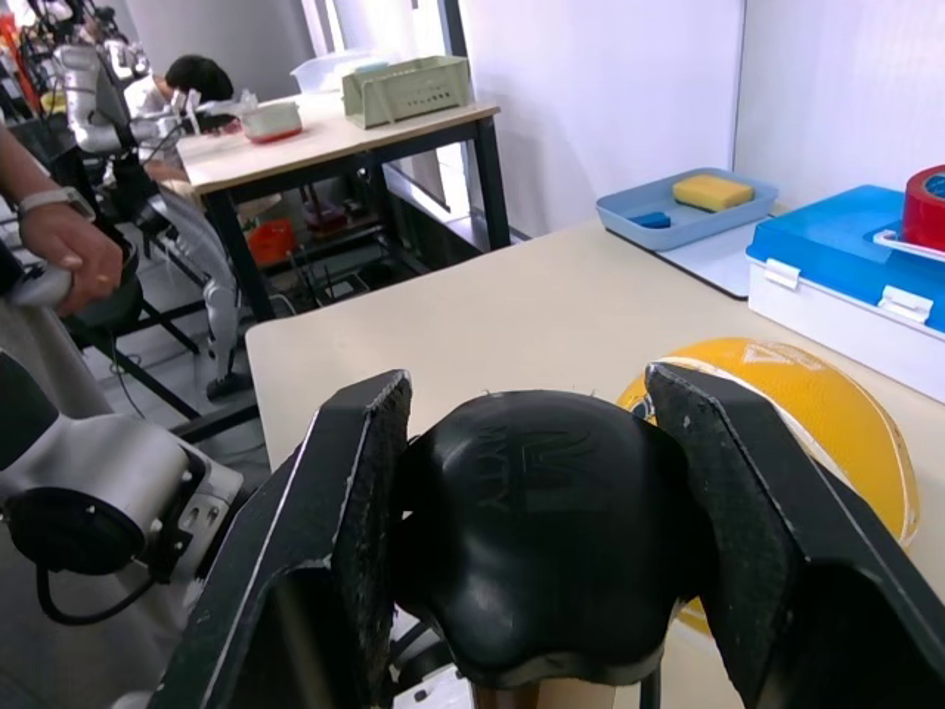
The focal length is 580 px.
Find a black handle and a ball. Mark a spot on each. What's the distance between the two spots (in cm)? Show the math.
Black handle: pixel (539, 510), depth: about 7.1 cm
Ball: pixel (827, 429), depth: about 27.6 cm
Offset in the image plane: about 16.5 cm
Depth offset = 27.6 - 7.1 = 20.5 cm
Straight-line distance = sqrt(offset in the image plane^2 + depth offset^2) = sqrt(16.5^2 + 20.5^2) = 26.3 cm
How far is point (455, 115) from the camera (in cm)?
150.2
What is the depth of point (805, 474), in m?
0.063
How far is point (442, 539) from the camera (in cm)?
7.4
